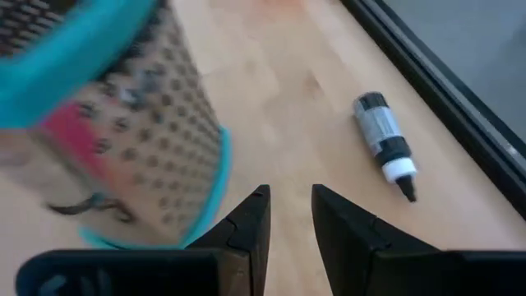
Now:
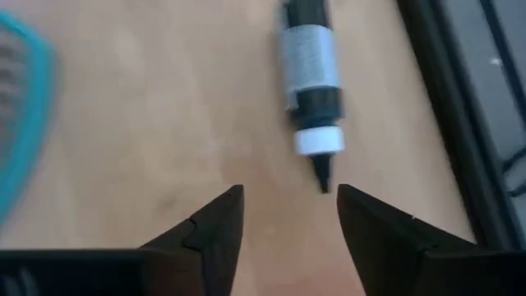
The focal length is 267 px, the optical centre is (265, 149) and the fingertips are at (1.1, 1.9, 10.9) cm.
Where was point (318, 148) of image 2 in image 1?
[401, 171]
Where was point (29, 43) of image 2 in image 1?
[223, 134]
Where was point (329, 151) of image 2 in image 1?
[409, 171]
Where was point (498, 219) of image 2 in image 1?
out of view
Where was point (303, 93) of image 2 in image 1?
[383, 141]
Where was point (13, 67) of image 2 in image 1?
[217, 148]
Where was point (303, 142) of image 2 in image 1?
[389, 170]
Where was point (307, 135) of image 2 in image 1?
[390, 165]
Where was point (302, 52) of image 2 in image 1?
[377, 120]
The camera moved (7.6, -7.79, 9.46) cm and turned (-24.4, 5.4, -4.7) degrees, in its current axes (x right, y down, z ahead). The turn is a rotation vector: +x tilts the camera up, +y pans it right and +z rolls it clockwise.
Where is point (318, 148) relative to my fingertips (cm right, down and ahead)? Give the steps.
Same point in image 1: (401, 171)
Lens distortion: small
Without the rotation = (401, 171) rotated by (24.4, -5.4, 4.7) degrees = (379, 66)
Disparity in y = 66 - 148 = -82 px
Pixels from centre = 66 - 149 = -83 px
Depth = (focal length * move down - pixels from centre * move ahead) / disparity = (267 * (-7.79) - (-83) * 9.46) / (-82) = (-2079.93 - (-785.18)) / (-82) = -1294.75 / (-82) = 15.8 cm
Right of the camera = (x - centre x) * depth / focal length = (318 - 265) * 15.8 / 267 = 3.1 cm
Down from the camera = (y - centre y) * depth / focal length = (148 - 149) * 15.8 / 267 = -0.1 cm
From the fingertips = (right, down, depth) - fingertips = (3.1, -0.1, 15.8) - (1.1, 1.9, 10.9) = (2.0, -2.0, 4.9) cm
If I closed now, would that point be between the fingertips? no
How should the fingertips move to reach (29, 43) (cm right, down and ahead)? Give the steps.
Same point in image 1: (223, 134)
Lens distortion: small
Without the rotation = (223, 134) rotated by (24.4, -5.4, 4.7) degrees = (196, 2)
Disparity in x = 196 - 29 = 167 px
Pixels from centre = 196 - 265 = -69 px
Depth = (focal length * move right - pixels from centre * move ahead) / disparity = (267 * 7.6 - (-69) * 9.46) / 167 = (2029.2 - (-652.74)) / 167 = 2681.94 / 167 = 16.1 cm
Right of the camera ≈ -14.4 cm
Down from the camera ≈ -6.5 cm
From the fingertips = (right, down, depth) - fingertips = (-14.4, -6.5, 16.1) - (1.1, 1.9, 10.9) = (-15.5, -8.4, 5.2) cm
If I closed now, would that point be between the fingertips? no
